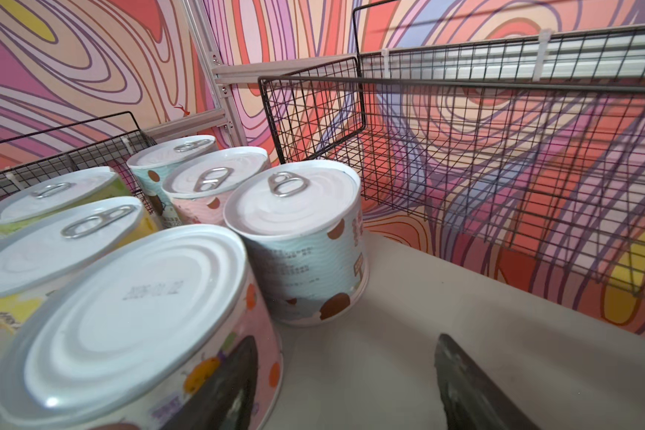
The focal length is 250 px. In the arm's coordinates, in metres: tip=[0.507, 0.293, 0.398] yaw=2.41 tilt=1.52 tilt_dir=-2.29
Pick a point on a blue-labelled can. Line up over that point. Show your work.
Blue-labelled can: at (293, 211)
Where the gripper would land: (347, 396)
Error right in the picture ≈ -0.020 m
Error up in the picture ≈ 0.054 m
Picture right, in the arm's axes = (cos(yaw), sin(yaw)) = (cos(2.41), sin(2.41)) = (-0.744, 0.668)
Picture up, in the arm's axes = (-sin(yaw), cos(yaw)) = (-0.668, -0.744)
Move = error right × picture right + error up × picture up = -0.020 × (-0.744, 0.668) + 0.054 × (-0.668, -0.744) = (-0.021, -0.054) m
Goal = tip + move = (0.507, 0.293) + (-0.021, -0.054) = (0.486, 0.239) m
Distance to move = √((-0.021)² + (-0.054)²) = 0.058 m
Already lined up (within 0.02 m)? 0.058 ≥ 0.02, so no
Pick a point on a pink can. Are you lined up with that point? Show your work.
Pink can: at (199, 186)
Where the gripper would land: (347, 396)
Error right in the picture ≈ -0.092 m
Error up in the picture ≈ 0.096 m
Picture right, in the arm's axes = (cos(yaw), sin(yaw)) = (cos(2.41), sin(2.41)) = (-0.744, 0.668)
Picture up, in the arm's axes = (-sin(yaw), cos(yaw)) = (-0.668, -0.744)
Move = error right × picture right + error up × picture up = -0.092 × (-0.744, 0.668) + 0.096 × (-0.668, -0.744) = (0.004, -0.133) m
Goal = tip + move = (0.507, 0.293) + (0.004, -0.133) = (0.511, 0.160) m
Distance to move = √(0.004² + (-0.133)²) = 0.133 m
Lined up (within 0.02 m)? 0.133 ≥ 0.02, so no
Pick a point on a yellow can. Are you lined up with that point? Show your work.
Yellow can: at (68, 240)
Where the gripper would land: (347, 396)
Error right in the picture ≈ -0.140 m
Error up in the picture ≈ 0.050 m
Picture right, in the arm's axes = (cos(yaw), sin(yaw)) = (cos(2.41), sin(2.41)) = (-0.744, 0.668)
Picture up, in the arm's axes = (-sin(yaw), cos(yaw)) = (-0.668, -0.744)
Move = error right × picture right + error up × picture up = -0.140 × (-0.744, 0.668) + 0.050 × (-0.668, -0.744) = (0.071, -0.131) m
Goal = tip + move = (0.507, 0.293) + (0.071, -0.131) = (0.578, 0.162) m
Distance to move = √(0.071² + (-0.131)²) = 0.149 m
Lined up (within 0.02 m)? 0.149 ≥ 0.02, so no
